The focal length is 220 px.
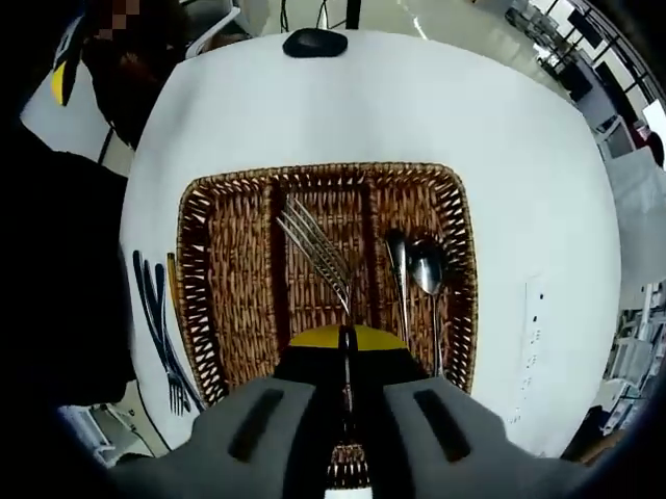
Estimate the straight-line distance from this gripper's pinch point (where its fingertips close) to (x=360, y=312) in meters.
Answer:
0.07

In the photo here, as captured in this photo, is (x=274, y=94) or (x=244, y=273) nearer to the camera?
(x=244, y=273)

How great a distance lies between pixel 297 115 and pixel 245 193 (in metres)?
0.11

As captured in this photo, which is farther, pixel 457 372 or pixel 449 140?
pixel 449 140

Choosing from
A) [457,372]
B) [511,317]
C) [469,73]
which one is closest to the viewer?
[457,372]

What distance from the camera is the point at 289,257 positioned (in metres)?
0.20

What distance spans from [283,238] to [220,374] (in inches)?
6.65

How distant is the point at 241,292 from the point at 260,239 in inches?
2.19

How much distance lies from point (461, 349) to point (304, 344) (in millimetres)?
163

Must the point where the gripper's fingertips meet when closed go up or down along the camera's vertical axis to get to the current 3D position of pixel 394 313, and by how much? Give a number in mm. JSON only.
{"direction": "down", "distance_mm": 22}

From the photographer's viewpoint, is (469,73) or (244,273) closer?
(244,273)

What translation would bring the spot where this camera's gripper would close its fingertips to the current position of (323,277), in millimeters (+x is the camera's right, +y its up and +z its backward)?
(-31, 14, -70)

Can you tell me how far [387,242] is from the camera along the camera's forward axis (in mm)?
201

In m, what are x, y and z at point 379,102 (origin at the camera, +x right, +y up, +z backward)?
(0.045, 0.164, -0.243)

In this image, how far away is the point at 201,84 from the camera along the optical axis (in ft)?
0.78

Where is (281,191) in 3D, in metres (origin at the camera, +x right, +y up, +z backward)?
(-0.058, 0.037, -0.195)

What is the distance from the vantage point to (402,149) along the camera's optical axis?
233 mm

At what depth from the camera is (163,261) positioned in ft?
0.63

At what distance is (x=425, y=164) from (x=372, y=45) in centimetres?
27.4

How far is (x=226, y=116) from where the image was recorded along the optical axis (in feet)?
0.75

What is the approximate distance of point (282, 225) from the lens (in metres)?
0.19

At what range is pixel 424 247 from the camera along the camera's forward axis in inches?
8.06

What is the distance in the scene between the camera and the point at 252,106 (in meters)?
0.23

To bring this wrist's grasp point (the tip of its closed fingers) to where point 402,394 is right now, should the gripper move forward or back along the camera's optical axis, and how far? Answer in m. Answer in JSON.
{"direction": "back", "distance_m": 0.078}

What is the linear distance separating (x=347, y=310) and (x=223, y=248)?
0.14 meters

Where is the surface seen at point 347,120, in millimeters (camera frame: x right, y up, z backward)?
(3, 131, -234)

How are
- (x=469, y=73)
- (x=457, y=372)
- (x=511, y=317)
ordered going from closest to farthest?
(x=457, y=372) < (x=511, y=317) < (x=469, y=73)
